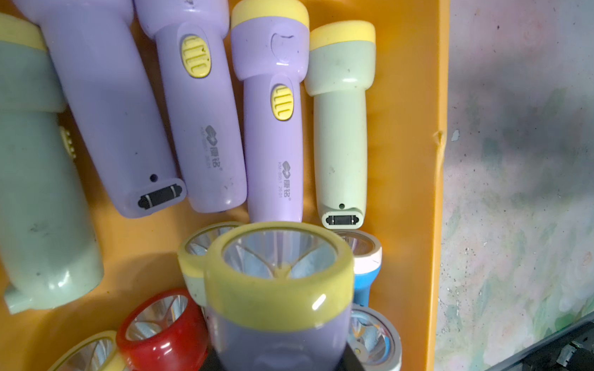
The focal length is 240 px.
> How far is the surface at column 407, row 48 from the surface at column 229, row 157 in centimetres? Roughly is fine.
Looks like 12 centimeters.
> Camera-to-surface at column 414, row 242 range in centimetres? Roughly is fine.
Close to 16 centimeters.
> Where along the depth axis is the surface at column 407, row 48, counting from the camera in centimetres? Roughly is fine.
Looks like 15 centimeters.
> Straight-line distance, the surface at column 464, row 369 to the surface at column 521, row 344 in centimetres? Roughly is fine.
Straight line: 12 centimeters.
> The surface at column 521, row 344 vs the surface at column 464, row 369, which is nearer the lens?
Looks like the surface at column 464, row 369.
